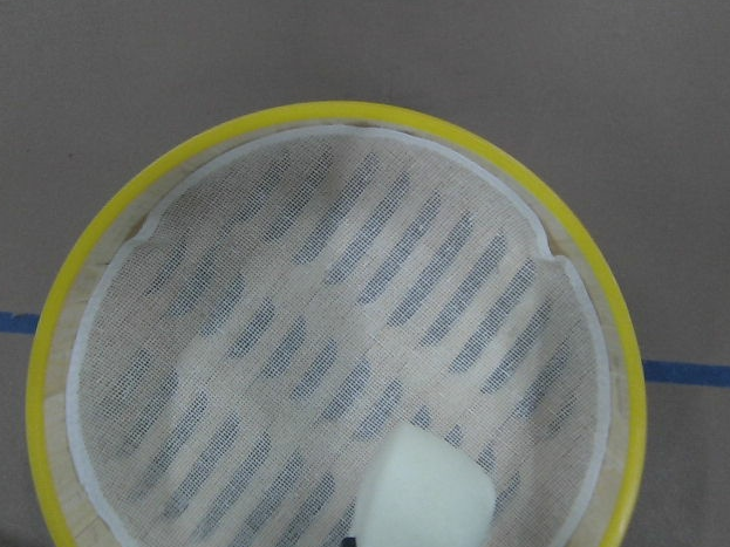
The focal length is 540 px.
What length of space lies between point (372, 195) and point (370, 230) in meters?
0.015

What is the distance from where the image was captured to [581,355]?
0.217 meters

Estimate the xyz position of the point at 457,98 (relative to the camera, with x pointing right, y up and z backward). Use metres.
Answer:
(0.042, 0.080, -0.249)

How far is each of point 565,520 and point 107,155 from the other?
0.845ft

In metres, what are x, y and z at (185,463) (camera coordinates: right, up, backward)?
(-0.076, -0.081, -0.231)

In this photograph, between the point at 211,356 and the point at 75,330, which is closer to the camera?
the point at 75,330

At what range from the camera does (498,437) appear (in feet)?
0.746

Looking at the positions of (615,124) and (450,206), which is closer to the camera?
(450,206)

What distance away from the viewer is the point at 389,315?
229 millimetres

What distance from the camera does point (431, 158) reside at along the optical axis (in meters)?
0.213

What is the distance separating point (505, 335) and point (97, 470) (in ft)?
0.572

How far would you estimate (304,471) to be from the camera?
233 millimetres

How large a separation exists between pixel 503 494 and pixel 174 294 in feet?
0.533

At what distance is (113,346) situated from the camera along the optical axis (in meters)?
0.224

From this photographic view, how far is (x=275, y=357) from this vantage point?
23.0cm

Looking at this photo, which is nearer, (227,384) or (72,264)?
(72,264)

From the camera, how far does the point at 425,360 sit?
0.228 m

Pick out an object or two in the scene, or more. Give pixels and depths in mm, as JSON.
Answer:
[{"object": "cream-white bun", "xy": [424, 497], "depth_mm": 163}]
